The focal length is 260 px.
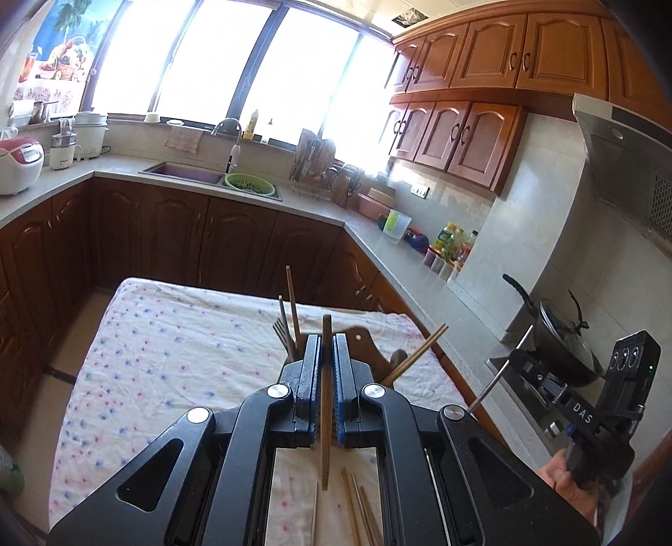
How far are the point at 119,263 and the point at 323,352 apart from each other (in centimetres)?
154.9

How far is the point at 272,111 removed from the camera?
158.8 centimetres

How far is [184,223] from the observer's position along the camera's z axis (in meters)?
1.156

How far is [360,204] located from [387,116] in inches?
28.48

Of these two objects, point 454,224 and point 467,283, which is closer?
point 467,283

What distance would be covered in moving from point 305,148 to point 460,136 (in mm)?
916

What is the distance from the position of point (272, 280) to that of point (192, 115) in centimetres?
136.3

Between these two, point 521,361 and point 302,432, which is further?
point 521,361

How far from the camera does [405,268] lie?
1039mm

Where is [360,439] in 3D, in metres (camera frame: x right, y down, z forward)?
(0.012, 0.051, 0.070)

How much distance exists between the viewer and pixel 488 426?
1.428 ft

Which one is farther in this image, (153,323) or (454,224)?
(454,224)

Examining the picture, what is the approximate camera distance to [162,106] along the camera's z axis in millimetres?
1329

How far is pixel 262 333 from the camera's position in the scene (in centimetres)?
51.1

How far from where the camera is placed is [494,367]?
1.838 feet

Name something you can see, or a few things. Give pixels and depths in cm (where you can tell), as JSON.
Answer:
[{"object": "sink", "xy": [185, 172]}, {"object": "grey counter", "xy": [403, 261], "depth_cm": 113.0}, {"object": "wooden utensil holder", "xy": [361, 340], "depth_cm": 32.8}, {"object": "stove", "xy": [535, 405]}, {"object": "white flowered cloth", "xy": [168, 353], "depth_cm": 37.2}, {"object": "fork", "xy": [280, 328]}]

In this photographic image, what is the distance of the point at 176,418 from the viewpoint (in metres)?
0.281

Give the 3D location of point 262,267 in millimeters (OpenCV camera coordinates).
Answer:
(-332, -46, 1397)
